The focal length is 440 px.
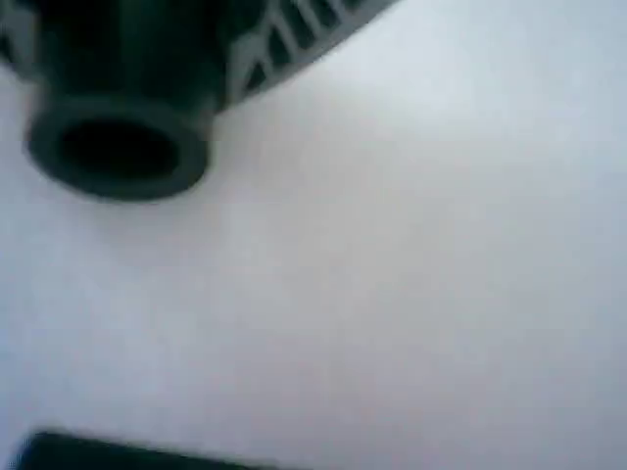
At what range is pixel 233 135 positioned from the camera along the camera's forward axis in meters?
0.123

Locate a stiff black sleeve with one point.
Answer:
(119,137)

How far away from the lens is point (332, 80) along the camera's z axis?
0.380 ft

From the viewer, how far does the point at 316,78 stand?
4.55 inches
